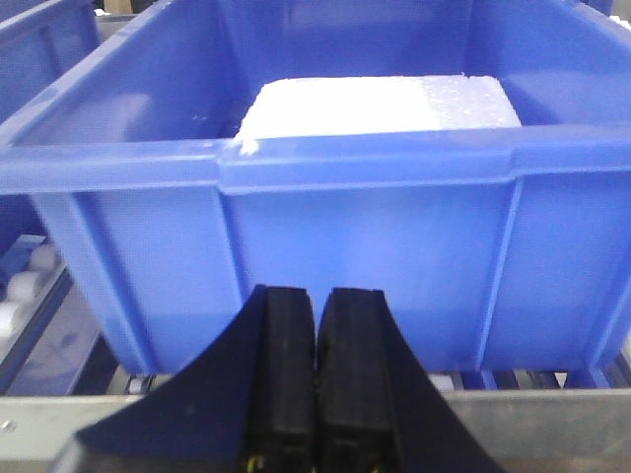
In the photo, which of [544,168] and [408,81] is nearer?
[544,168]

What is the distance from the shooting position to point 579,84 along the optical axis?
332 mm

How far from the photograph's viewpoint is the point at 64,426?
0.286 metres

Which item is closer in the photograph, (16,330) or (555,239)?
(555,239)

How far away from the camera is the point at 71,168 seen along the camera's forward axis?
0.206m

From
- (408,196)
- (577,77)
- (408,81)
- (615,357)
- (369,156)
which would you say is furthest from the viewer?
(408,81)

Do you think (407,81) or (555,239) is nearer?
(555,239)

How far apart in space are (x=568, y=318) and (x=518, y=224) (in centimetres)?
8.1

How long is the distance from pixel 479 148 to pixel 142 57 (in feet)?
0.908

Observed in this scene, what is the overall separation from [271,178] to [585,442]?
0.783ft

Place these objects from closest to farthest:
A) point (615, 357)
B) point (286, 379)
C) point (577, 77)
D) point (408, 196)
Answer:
point (286, 379), point (408, 196), point (615, 357), point (577, 77)

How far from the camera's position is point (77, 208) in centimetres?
22.6

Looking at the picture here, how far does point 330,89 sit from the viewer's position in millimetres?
492

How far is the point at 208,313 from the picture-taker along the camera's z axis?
0.275 meters

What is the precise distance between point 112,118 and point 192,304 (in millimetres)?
136

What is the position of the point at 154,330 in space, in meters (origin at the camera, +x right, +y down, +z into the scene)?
(-0.087, 0.068, 0.285)

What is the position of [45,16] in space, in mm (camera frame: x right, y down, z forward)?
(-261, -201, 496)

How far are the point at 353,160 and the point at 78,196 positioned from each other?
0.416 feet

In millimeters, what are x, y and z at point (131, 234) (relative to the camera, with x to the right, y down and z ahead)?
(-85, 10, 242)

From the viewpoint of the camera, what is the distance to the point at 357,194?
223mm

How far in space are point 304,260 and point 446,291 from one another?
80 millimetres

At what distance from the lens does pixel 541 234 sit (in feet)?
0.787

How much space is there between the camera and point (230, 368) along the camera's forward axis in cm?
8.3
